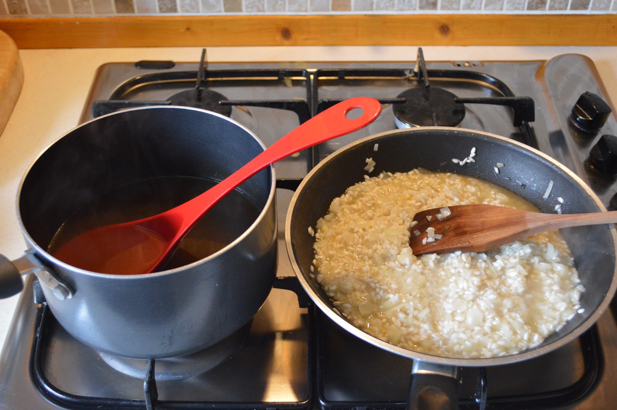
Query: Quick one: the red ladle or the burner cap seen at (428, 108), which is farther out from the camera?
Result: burner cap
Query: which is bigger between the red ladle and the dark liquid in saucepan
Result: red ladle
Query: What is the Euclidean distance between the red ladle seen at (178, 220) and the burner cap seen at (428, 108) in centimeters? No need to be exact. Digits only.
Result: 31
